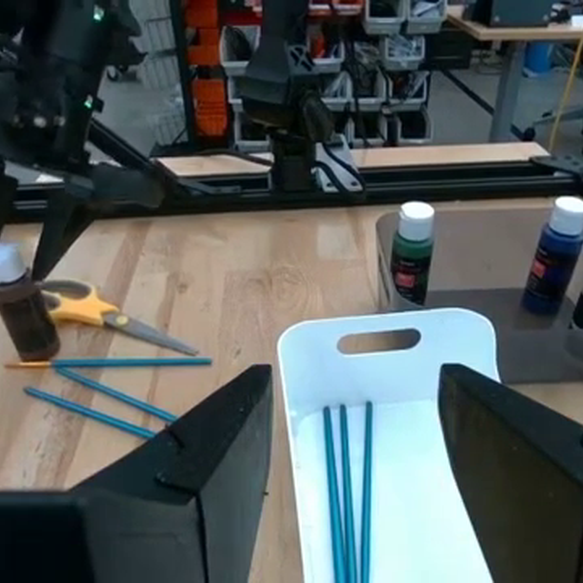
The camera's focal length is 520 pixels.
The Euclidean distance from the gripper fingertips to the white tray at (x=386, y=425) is 10.8 inches.
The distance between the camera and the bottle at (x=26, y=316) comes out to 16.0 inches.
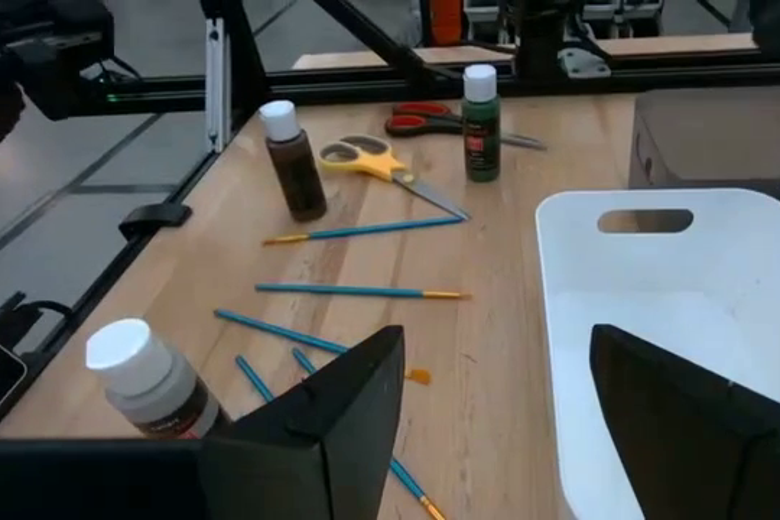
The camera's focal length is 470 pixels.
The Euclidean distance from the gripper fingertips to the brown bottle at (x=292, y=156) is 12.3 inches.
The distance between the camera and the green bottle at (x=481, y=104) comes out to 15.2 inches.
